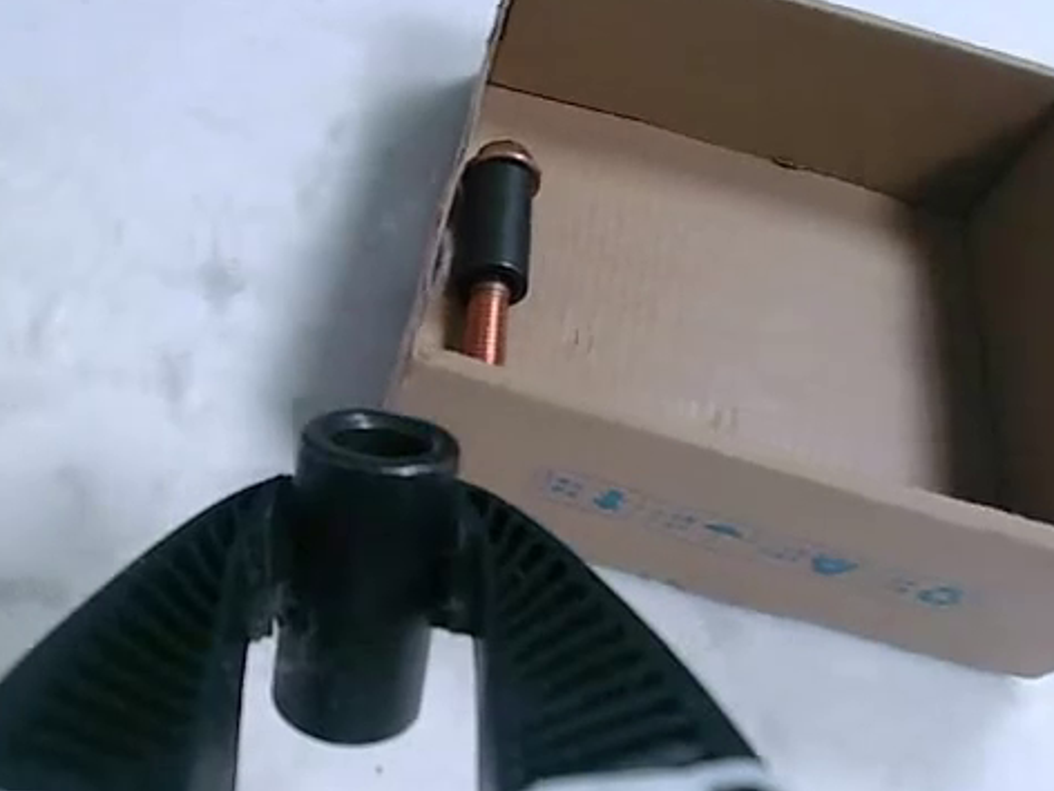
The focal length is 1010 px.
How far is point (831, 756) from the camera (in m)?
0.184
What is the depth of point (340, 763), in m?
0.174
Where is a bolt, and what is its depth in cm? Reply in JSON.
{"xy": [501, 177], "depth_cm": 23.3}
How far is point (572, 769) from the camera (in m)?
0.083
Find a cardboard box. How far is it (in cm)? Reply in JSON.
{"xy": [805, 385], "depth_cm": 23.2}
